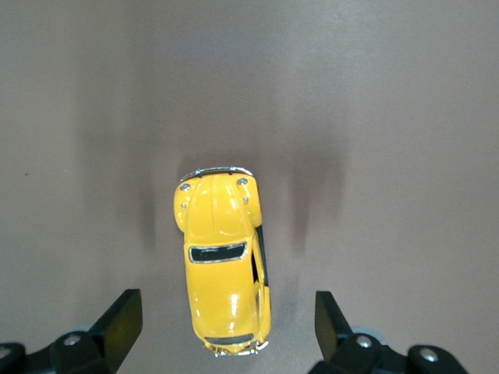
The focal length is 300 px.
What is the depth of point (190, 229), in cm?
15.8
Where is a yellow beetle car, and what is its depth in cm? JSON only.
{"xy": [217, 209], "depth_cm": 15.6}
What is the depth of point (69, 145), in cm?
17.8
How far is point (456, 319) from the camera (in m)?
0.189
